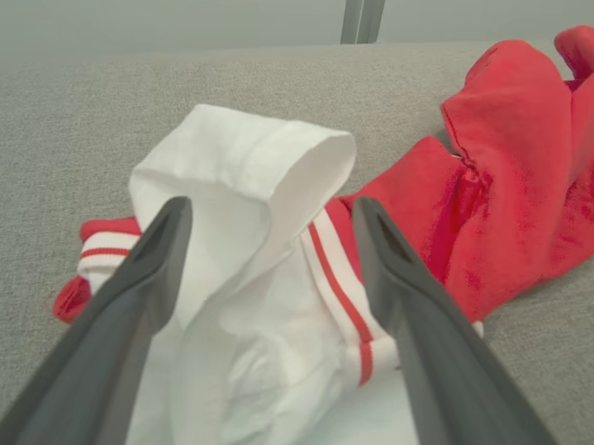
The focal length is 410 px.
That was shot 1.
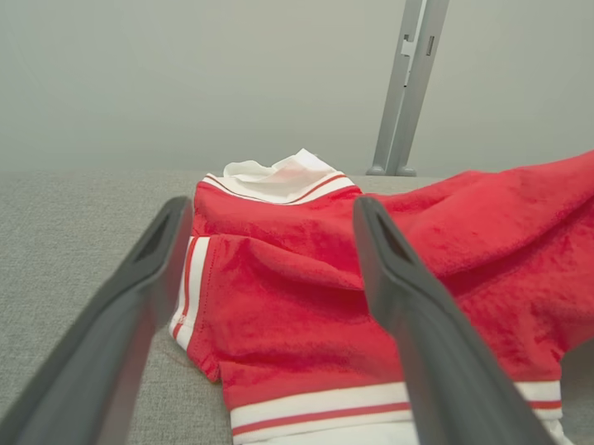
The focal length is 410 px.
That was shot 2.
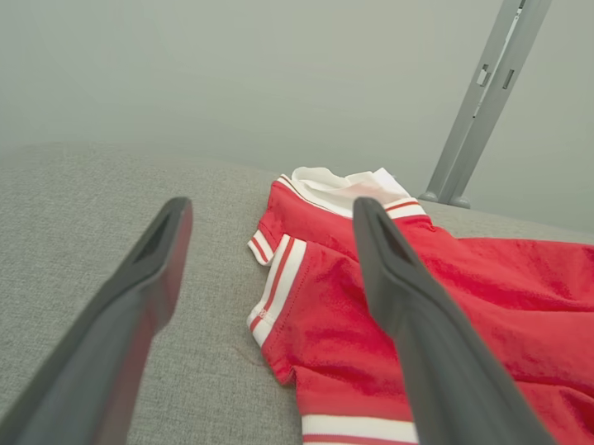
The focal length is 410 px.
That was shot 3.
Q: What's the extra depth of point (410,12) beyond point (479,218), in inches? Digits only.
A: 6.5
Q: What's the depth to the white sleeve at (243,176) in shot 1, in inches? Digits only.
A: 4.5
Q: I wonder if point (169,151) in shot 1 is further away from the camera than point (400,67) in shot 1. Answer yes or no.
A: No
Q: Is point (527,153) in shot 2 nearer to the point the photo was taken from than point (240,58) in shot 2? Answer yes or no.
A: No
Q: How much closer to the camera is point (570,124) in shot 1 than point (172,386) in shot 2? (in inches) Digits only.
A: 1.7
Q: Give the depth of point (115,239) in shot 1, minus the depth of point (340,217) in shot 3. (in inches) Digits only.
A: -9.0
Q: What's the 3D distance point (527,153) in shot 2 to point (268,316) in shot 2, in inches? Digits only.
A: 33.9
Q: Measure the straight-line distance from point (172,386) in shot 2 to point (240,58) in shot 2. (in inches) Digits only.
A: 24.0
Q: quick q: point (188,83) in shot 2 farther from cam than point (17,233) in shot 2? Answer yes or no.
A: Yes
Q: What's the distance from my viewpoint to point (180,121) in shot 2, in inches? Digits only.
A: 29.1
